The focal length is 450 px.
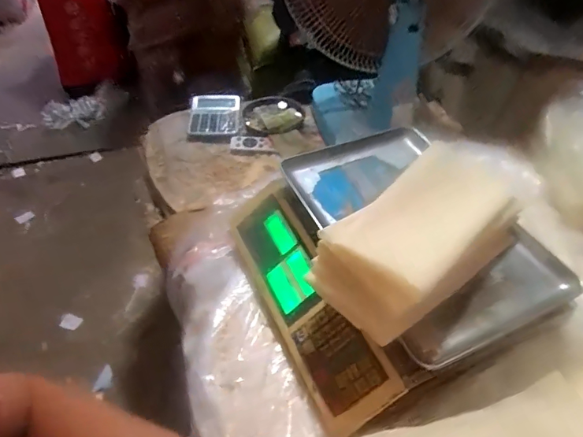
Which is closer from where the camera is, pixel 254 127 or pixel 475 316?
pixel 475 316

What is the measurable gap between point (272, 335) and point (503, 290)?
27.6 centimetres

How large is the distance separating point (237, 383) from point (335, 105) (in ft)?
2.026

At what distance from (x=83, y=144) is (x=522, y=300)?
171.1 cm

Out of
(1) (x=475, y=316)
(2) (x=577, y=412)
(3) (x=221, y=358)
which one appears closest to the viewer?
(2) (x=577, y=412)

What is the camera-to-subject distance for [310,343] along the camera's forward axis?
0.516 meters

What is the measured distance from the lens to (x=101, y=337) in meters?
1.106

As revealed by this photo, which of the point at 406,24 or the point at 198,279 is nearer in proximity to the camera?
the point at 198,279

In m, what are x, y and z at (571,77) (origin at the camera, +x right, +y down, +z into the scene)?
(0.564, -0.284, 0.900)

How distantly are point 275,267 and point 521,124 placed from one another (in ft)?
2.386

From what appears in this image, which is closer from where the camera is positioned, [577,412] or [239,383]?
[577,412]

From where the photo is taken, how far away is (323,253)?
465 millimetres

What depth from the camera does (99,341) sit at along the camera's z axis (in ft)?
3.616

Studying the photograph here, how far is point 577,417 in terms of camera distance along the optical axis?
39.9 centimetres

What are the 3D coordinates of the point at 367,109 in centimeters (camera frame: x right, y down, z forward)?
(15.2, -21.7, 89.1)

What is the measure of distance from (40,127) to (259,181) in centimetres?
130.3

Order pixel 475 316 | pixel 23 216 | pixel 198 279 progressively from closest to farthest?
pixel 475 316 → pixel 198 279 → pixel 23 216

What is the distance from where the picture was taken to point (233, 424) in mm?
489

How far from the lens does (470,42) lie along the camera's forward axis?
36.30 inches

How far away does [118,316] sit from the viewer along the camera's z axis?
1128 mm

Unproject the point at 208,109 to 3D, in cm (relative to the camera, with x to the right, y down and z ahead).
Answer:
(-17.8, -23.3, 95.3)

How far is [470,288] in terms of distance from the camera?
49.6 cm

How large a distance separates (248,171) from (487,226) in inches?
18.72
